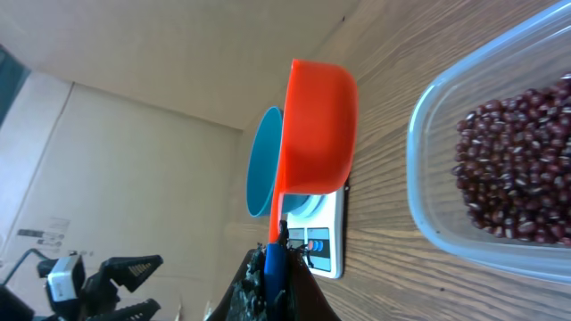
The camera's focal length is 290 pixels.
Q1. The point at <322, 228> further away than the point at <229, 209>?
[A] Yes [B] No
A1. [B]

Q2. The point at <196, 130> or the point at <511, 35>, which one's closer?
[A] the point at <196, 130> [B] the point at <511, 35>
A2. [B]

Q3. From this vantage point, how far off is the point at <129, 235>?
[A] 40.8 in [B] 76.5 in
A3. [A]

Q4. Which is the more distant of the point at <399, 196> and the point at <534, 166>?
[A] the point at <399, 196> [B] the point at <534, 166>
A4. [A]

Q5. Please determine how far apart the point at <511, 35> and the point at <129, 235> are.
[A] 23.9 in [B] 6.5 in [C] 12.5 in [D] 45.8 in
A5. [D]

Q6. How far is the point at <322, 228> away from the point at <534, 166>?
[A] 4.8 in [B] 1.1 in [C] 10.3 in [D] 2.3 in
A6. [C]

